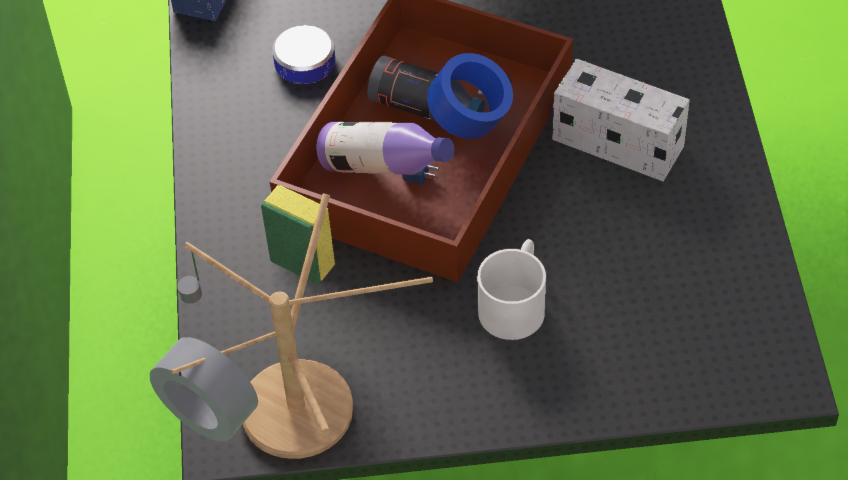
Query: Tell me the distance from the viewpoint to the mug near 512,292.
[A] 0.6m
[B] 2.3m
[C] 1.2m
Result: B
Query: The can near 304,54 is further than point 341,428 by how much in m? Roughly is fine.
Result: 0.3m.
Query: From this vantage point, how far off is point 406,141?
[A] 2.3m
[B] 4.3m
Result: A
